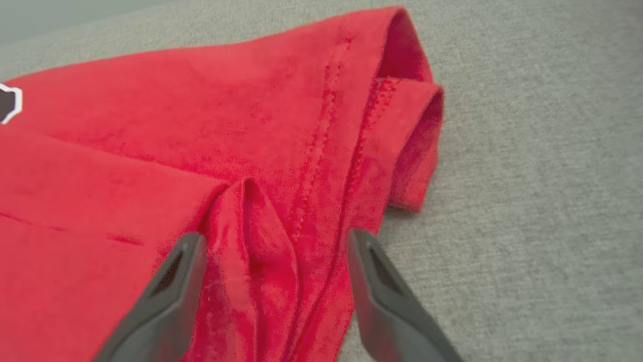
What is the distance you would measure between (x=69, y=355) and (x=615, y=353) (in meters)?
0.14

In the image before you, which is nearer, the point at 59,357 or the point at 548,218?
the point at 59,357

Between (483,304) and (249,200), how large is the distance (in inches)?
2.83

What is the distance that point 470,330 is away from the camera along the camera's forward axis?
109mm

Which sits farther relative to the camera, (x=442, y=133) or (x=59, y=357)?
(x=442, y=133)

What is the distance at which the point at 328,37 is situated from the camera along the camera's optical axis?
0.14 m

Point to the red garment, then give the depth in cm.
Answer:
(66,180), 12.2 cm

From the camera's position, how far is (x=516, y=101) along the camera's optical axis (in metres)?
0.16

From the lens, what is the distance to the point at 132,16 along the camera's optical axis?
0.919ft

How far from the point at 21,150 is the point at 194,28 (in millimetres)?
144

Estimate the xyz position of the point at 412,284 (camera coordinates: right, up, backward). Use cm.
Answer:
(2.6, -3.0, -11.8)

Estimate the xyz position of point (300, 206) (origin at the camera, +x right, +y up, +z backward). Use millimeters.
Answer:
(-7, -8, -122)

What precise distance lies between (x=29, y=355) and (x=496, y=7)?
24.1 cm

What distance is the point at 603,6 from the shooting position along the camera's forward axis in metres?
0.20

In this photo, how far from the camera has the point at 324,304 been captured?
11.4cm

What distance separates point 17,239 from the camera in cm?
11.3

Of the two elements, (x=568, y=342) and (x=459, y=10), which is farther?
(x=459, y=10)

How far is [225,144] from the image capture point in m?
0.13
